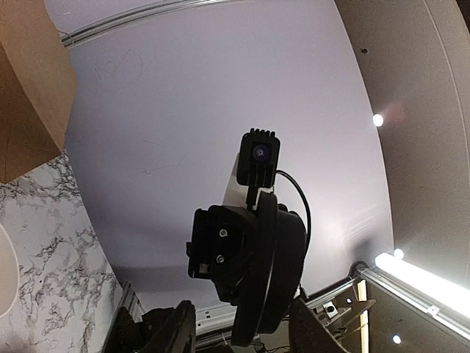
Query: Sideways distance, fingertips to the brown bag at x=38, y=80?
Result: Best guess: 27.8 centimetres left.
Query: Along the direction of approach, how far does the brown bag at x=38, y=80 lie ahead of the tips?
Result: About 21.6 centimetres along the axis.
